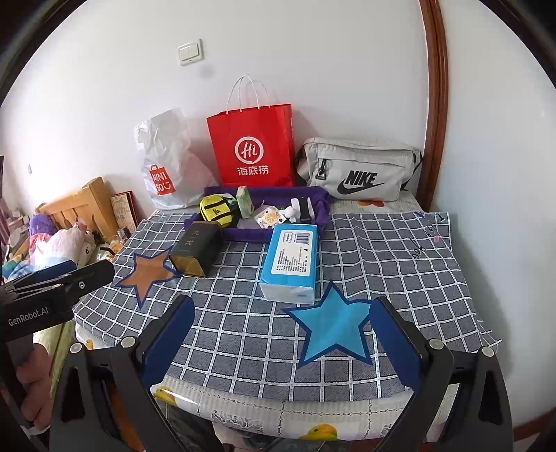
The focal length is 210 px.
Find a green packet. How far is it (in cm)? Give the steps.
Location: (245, 201)
Endpoints: (240, 187), (249, 218)
Size in the image = sqrt((249 - 240)^2 + (218 - 187)^2) = 32 px
Physical size ≈ 8.8 cm
Depth = focal length * physical size / size in the image = 210 * 8.8 / 32 = 57.8 cm
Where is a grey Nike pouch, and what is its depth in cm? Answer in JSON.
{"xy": [361, 170], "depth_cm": 55.8}
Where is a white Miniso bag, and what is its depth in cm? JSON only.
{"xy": [165, 167], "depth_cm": 53.5}
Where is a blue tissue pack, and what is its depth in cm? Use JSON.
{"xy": [290, 265], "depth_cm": 36.3}
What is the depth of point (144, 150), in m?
0.506
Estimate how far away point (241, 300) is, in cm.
38.1
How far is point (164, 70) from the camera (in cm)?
50.4
